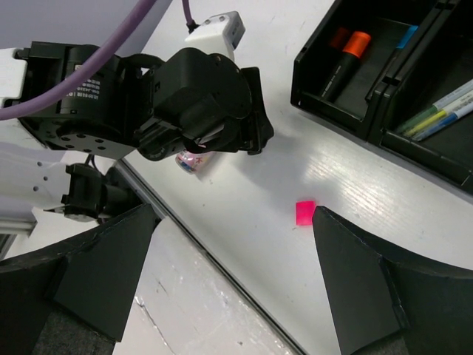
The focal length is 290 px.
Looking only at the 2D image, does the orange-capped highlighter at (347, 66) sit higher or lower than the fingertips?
In the 2D image, the orange-capped highlighter at (347, 66) appears higher than the fingertips.
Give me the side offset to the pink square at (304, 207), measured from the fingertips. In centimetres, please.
Around 8.6 centimetres to the right.
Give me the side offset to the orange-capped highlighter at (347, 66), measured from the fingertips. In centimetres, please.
Around 14.6 centimetres to the right.
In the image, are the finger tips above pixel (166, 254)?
Yes.
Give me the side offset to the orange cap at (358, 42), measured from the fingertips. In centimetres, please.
Around 16.0 centimetres to the right.
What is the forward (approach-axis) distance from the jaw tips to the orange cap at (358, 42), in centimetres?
30.6 centimetres or so.
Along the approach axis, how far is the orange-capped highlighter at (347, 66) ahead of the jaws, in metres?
0.285 metres ahead.
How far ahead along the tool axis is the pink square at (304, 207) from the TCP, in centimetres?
13.2 centimetres ahead.
